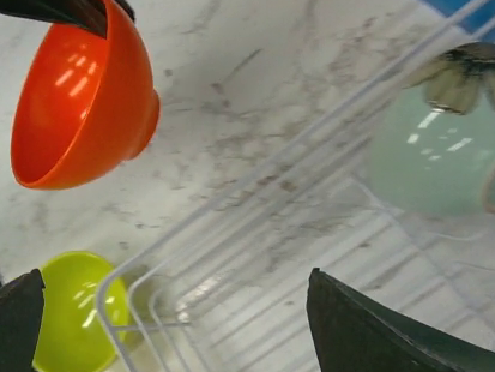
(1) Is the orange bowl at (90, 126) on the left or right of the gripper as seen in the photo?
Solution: Left
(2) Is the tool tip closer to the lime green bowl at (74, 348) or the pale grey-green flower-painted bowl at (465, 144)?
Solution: The pale grey-green flower-painted bowl
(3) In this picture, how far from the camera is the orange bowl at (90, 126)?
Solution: 0.213 metres
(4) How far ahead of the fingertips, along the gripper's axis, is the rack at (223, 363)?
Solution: 0.088 metres
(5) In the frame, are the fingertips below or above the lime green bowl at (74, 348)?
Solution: Above
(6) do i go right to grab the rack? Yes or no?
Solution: Yes
